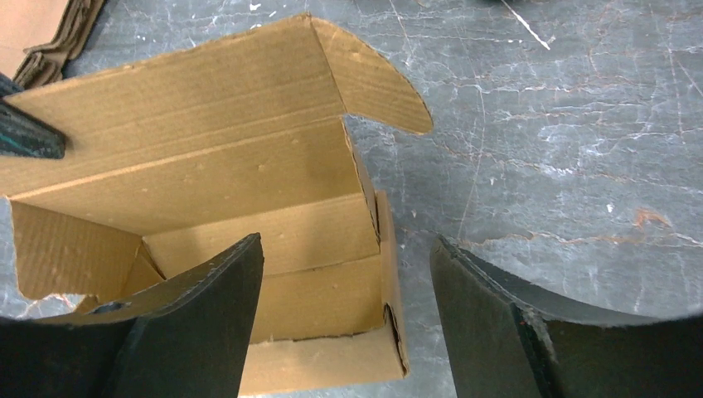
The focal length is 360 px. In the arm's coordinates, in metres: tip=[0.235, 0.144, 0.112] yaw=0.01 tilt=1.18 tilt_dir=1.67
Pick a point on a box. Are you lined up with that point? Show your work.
Box: at (213, 157)
Where the gripper would land if lowered vertically: (377, 263)
Offset right in the picture ≈ -0.060 m
Offset up in the picture ≈ 0.038 m
Picture right, in the arm's axes = (cos(yaw), sin(yaw)) = (cos(0.01), sin(0.01)) = (1.000, 0.010)
Picture up, in the arm's axes = (-sin(yaw), cos(yaw)) = (-0.010, 1.000)
Move = offset right × picture right + offset up × picture up = -0.060 × (1.000, 0.010) + 0.038 × (-0.010, 1.000) = (-0.060, 0.037) m
New position = tip + move = (0.235, 0.144) + (-0.060, 0.037) = (0.175, 0.181) m
Length of the move = √((-0.060)² + 0.037²) = 0.070 m
Lined up (within 0.02 m)? 0.070 ≥ 0.02, so no
